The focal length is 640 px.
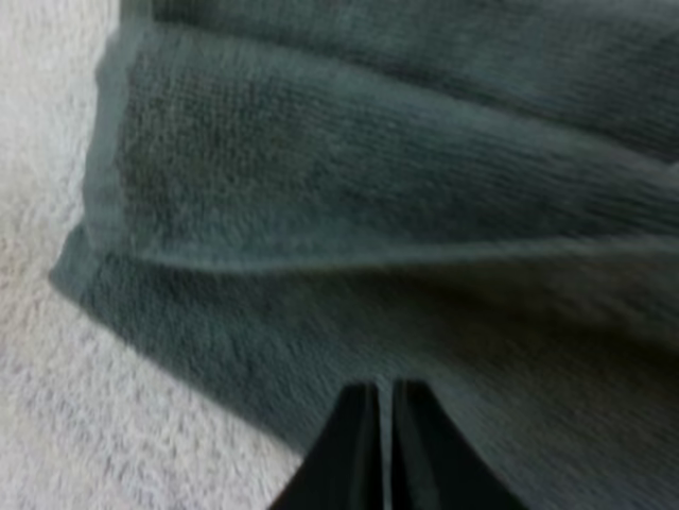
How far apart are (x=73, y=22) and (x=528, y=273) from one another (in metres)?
0.159

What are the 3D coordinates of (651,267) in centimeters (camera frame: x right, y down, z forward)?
(5.3, 0.0, 11.4)

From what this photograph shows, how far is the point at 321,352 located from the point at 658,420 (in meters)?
0.070

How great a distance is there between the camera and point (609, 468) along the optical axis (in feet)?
0.410

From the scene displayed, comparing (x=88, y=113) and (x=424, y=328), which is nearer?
(x=424, y=328)

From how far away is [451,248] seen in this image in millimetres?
129

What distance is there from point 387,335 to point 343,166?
3.8 cm

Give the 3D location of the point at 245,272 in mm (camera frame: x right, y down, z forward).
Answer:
(-24, 2, 152)

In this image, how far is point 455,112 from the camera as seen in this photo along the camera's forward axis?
0.419 ft

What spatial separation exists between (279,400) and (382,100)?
73 mm

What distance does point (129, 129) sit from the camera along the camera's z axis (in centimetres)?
15.5

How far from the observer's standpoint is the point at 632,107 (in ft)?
0.384

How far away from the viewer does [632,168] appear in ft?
0.380

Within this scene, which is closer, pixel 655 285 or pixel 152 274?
pixel 655 285

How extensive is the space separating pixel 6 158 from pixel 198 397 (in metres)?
0.119

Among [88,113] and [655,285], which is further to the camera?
[88,113]

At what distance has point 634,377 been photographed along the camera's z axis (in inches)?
4.78

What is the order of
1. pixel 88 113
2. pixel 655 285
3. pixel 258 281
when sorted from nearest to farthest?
1. pixel 655 285
2. pixel 258 281
3. pixel 88 113

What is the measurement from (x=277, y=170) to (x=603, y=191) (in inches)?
2.68

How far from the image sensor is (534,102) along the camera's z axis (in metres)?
0.123

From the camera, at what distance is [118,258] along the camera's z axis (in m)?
0.164

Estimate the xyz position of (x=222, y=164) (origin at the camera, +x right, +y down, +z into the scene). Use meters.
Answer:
(-0.029, -0.023, 0.149)

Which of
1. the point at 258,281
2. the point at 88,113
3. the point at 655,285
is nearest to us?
the point at 655,285
